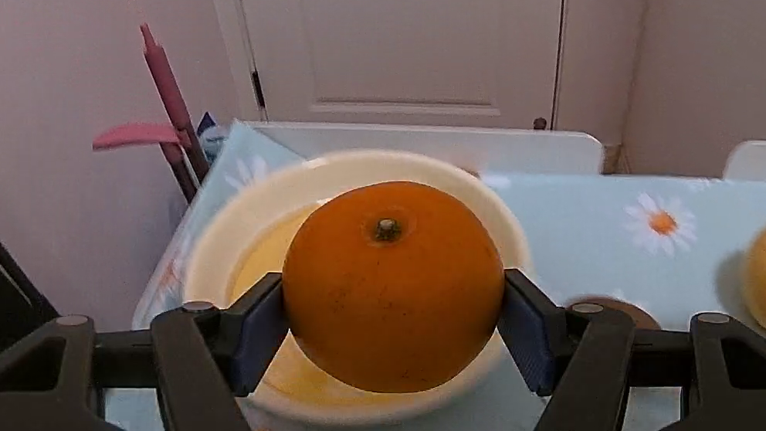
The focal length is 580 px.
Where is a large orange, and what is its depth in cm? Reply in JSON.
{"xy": [391, 274], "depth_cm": 12.2}
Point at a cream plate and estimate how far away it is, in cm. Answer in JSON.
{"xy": [253, 232], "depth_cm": 37.0}
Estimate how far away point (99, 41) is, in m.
0.895
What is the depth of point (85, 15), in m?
0.848
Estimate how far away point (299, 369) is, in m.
0.296
